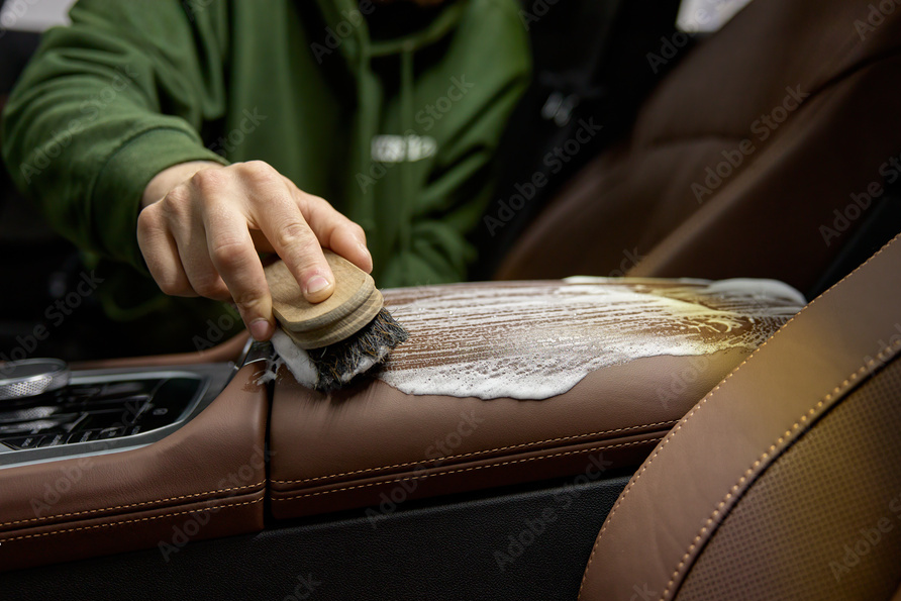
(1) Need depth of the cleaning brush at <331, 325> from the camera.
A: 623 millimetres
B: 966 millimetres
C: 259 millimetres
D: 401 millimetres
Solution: C: 259 millimetres
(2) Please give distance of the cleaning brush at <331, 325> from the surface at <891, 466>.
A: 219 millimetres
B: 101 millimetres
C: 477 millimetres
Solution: A: 219 millimetres
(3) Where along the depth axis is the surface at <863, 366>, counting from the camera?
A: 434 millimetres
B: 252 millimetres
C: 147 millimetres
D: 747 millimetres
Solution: B: 252 millimetres
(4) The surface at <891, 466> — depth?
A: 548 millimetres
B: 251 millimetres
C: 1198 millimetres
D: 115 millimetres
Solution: B: 251 millimetres
